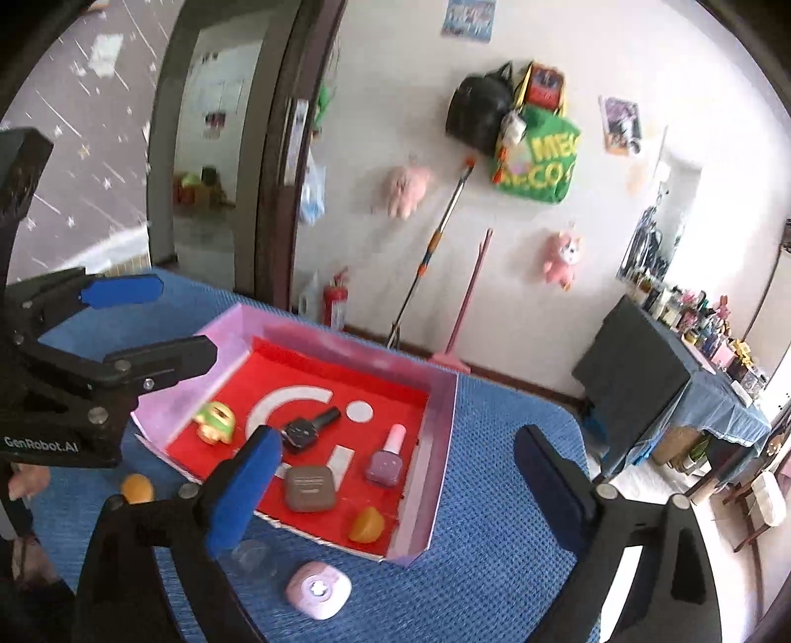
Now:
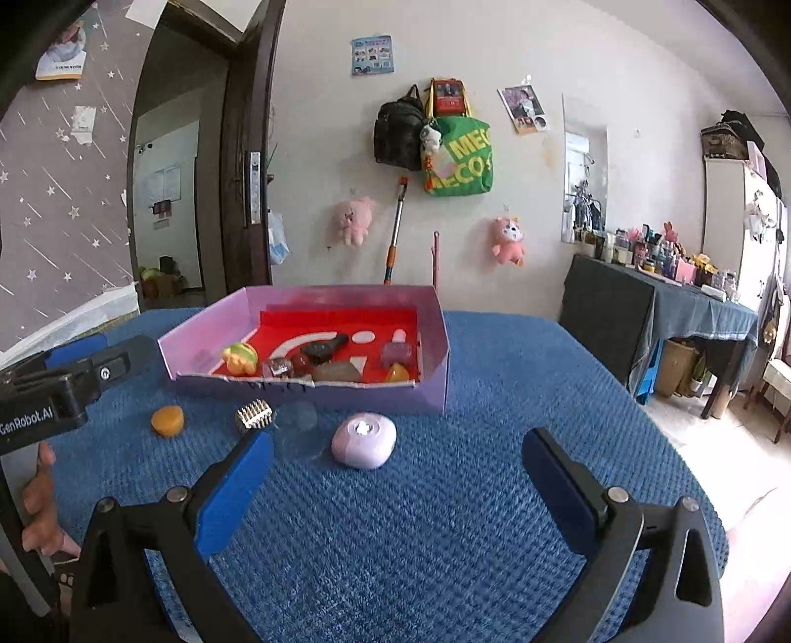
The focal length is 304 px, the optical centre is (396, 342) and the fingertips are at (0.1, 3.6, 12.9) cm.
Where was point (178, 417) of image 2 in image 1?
[146, 489]
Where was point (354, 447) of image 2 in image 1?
[305, 607]
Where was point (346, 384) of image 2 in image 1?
[309, 537]
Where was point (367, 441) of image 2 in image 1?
[317, 605]
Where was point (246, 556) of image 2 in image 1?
out of view
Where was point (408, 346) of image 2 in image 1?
[400, 467]
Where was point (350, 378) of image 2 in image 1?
[321, 500]
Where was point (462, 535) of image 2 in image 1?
out of view
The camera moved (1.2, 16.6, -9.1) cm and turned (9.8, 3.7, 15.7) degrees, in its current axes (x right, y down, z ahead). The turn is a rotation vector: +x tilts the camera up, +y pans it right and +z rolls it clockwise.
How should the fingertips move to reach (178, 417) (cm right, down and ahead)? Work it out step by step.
Same point in image 1: (146, 489)
Lens distortion: too large to triangulate
Depth by eye ≈ 23.1 cm
Right of the camera ≈ -21.0 cm
Down from the camera ≈ 7.2 cm
Offset = (right, down, depth) - fingertips = (-21.0, 7.2, 23.1) - (0.1, 3.6, 12.9) = (-21.1, 3.6, 10.2) cm
Between the fingers? no
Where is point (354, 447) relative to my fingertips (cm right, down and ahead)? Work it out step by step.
Same point in image 1: (305, 607)
Lens distortion: too large to triangulate
Depth by eye ≈ 21.0 cm
Right of the camera ≈ -3.0 cm
Down from the camera ≈ 7.6 cm
Offset = (right, down, depth) - fingertips = (-3.0, 7.6, 21.0) - (0.1, 3.6, 12.9) = (-3.1, 4.0, 8.1) cm
Between the fingers? no
